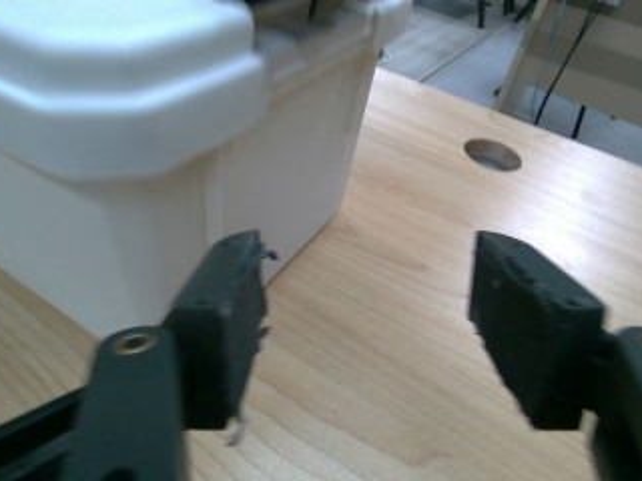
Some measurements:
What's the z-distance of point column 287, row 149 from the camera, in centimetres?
about 17.2 centimetres
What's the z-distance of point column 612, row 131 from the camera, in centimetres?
about 188.9 centimetres
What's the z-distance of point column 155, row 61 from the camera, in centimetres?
about 9.5 centimetres
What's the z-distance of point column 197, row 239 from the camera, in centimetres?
about 14.5 centimetres
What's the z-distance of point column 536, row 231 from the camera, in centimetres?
about 29.4 centimetres
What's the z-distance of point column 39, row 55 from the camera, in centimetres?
about 8.8 centimetres
